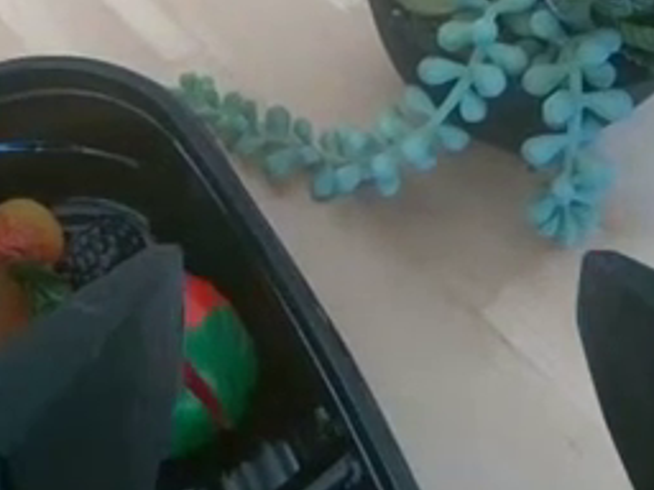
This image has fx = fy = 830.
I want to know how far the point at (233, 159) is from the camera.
Along the camera's viewing axis, the point at (233, 159) is 261 millimetres out.

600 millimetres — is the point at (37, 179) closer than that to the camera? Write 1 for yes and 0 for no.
1

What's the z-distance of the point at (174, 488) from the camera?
The z-distance from the camera to the point at (174, 488) is 213 millimetres.

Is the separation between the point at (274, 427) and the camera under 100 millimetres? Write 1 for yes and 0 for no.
0

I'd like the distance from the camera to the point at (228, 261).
The estimated depth of the point at (228, 261) from the camera is 211 millimetres.

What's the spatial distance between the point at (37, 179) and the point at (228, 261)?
The 3D distance between the point at (37, 179) and the point at (228, 261) comes to 68 millimetres.

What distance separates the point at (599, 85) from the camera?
The camera's distance to the point at (599, 85) comes out to 204 millimetres.

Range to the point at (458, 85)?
Along the camera's viewing axis, the point at (458, 85) is 209 millimetres out.

